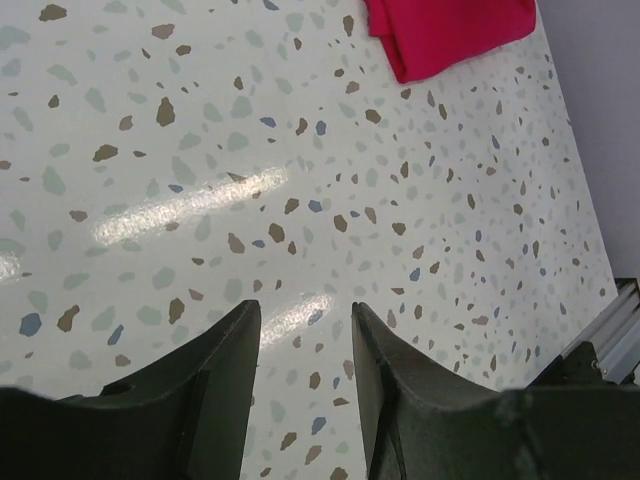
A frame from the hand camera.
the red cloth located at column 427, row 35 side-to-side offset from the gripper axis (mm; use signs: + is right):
+130
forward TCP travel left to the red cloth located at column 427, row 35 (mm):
404
